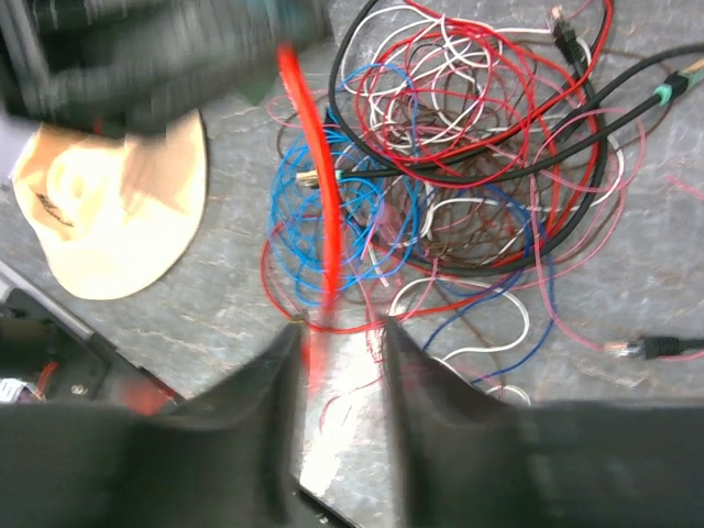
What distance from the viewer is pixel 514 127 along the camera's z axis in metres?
0.317

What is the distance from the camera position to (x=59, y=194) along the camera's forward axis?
445mm

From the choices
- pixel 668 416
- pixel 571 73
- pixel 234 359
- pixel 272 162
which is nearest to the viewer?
pixel 668 416

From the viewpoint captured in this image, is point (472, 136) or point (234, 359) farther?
point (234, 359)

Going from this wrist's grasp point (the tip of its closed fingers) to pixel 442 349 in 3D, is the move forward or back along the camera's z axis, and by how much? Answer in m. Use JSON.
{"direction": "forward", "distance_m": 0.172}

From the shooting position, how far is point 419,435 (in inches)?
2.47

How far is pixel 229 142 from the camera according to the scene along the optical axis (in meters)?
0.450

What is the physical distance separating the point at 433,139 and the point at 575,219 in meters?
0.122

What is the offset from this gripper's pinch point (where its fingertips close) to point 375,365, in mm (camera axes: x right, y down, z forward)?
(22, 58, 190)

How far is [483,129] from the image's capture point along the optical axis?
1.111 feet

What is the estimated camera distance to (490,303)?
0.317 m

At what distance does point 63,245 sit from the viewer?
17.01 inches

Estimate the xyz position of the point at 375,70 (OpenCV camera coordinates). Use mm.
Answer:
(24, -181, 398)

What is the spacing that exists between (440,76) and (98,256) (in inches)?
14.43

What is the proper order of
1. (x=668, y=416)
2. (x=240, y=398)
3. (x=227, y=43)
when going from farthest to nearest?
(x=227, y=43) → (x=240, y=398) → (x=668, y=416)

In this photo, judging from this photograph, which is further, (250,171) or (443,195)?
(250,171)

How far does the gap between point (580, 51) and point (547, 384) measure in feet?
0.804

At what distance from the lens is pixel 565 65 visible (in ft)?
1.097

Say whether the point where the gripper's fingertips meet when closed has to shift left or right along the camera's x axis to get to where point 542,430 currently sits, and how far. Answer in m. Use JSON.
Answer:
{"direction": "right", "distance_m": 0.017}

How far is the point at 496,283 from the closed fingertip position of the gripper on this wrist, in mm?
198

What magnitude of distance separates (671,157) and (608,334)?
0.132m

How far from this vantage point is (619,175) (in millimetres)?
304

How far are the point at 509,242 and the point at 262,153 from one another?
253mm

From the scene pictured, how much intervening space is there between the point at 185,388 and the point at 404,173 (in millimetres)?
279

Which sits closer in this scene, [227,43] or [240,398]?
[240,398]

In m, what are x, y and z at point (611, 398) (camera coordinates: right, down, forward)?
(0.170, 0.087, 0.277)

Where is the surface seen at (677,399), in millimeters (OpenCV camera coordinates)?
(204, 84, 265)
